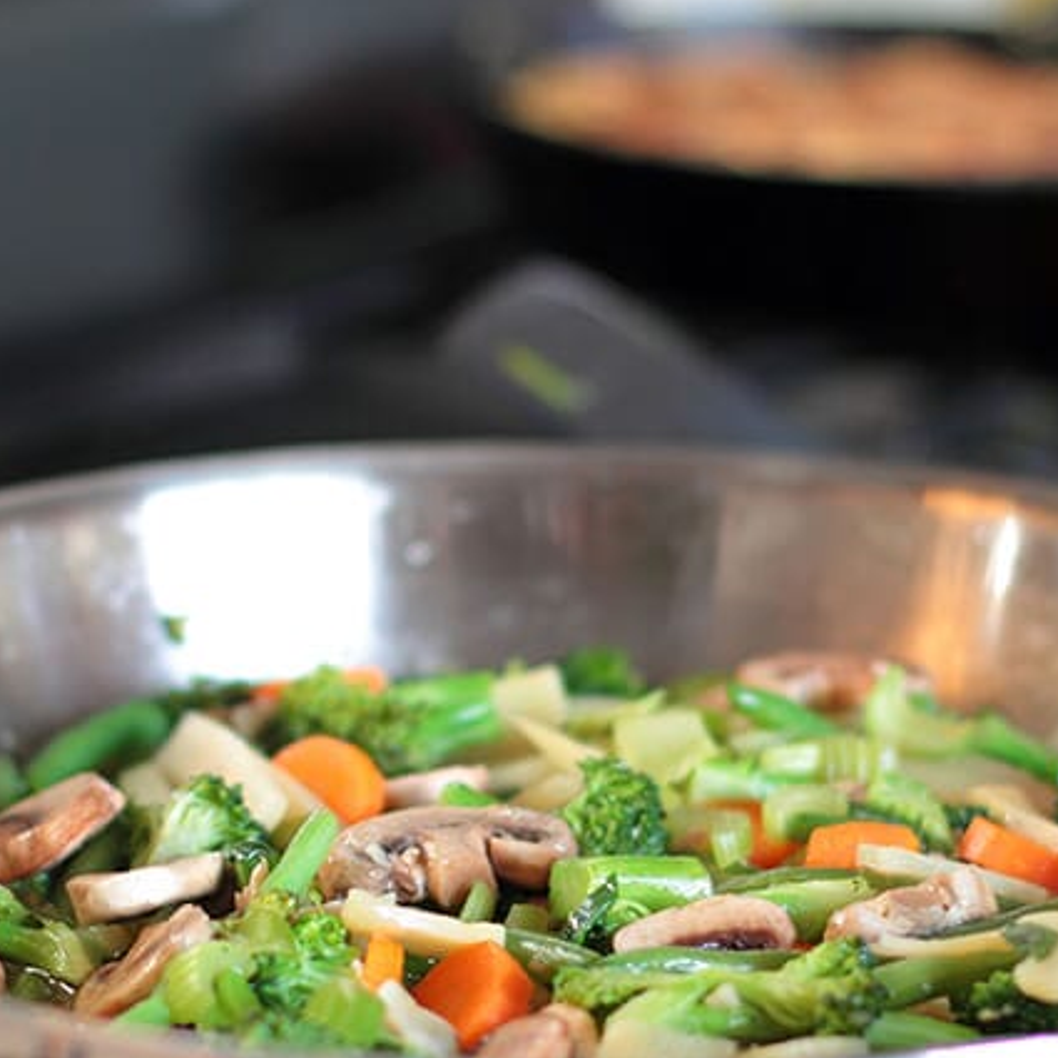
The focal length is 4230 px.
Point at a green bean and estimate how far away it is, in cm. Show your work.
Pixel: (100, 743)
Endpoints: (28, 772), (170, 713)
Apparent size = √((170 - 28)² + (772 - 713)²) = 154 px
Physical size ≈ 2.9 cm
Distance from the camera = focal length · physical size / apparent size = 4230 · 2.9 / 154 = 79.7 cm
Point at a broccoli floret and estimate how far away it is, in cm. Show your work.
Pixel: (770, 999)
Endpoints: (618, 1014), (882, 987)
Apparent size = √((882 - 618)² + (1014 - 987)²) = 265 px
Physical size ≈ 4.2 cm
Distance from the camera = focal length · physical size / apparent size = 4230 · 4.2 / 265 = 67.0 cm
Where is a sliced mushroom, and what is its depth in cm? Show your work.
Pixel: (446, 852)
Endpoints: (324, 865), (573, 842)
Apparent size = √((573 - 324)² + (865 - 842)²) = 250 px
Physical size ≈ 4.3 cm
Distance from the camera = focal length · physical size / apparent size = 4230 · 4.3 / 250 = 72.8 cm
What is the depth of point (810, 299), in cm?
111.4
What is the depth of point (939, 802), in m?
0.779
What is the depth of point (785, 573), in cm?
86.2
